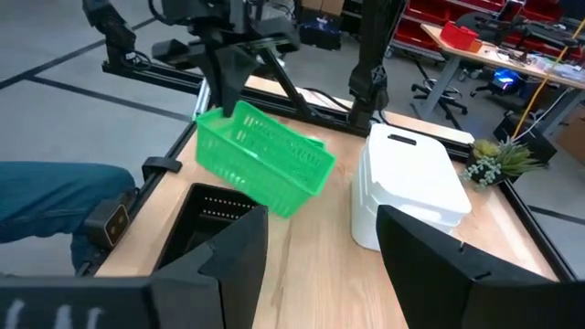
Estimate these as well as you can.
With the gripper as reference, the green basket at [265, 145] sits to the left.
In the pointing direction, the distance still to close between the jaws and the green basket is 39.2 centimeters.
